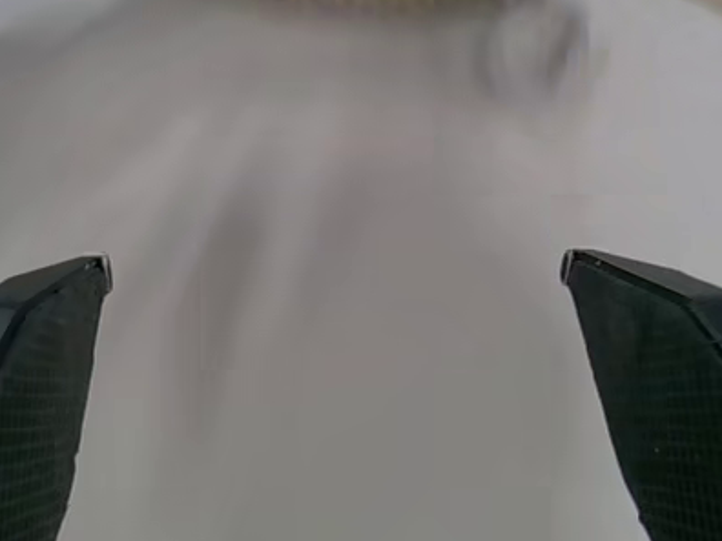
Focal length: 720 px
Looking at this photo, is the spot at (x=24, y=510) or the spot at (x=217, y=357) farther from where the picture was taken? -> the spot at (x=217, y=357)
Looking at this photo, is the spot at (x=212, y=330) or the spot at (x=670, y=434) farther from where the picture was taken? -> the spot at (x=212, y=330)
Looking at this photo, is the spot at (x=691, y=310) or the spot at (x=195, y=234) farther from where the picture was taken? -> the spot at (x=195, y=234)
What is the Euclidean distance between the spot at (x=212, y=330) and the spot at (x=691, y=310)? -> 12.4 centimeters
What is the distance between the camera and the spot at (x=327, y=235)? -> 19.8 centimeters
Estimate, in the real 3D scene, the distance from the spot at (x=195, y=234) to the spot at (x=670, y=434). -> 14.5 centimeters
